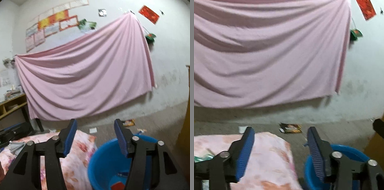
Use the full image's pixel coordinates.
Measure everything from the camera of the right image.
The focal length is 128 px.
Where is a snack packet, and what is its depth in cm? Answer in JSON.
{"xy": [291, 128], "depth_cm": 124.9}
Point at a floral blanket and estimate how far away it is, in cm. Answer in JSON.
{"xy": [270, 184], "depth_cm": 21.0}
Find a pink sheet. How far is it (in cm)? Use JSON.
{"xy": [247, 48], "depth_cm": 90.6}
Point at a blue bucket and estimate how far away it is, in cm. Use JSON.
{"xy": [310, 167], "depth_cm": 32.5}
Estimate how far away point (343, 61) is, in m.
1.082
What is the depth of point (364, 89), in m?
1.426
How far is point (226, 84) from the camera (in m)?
0.927
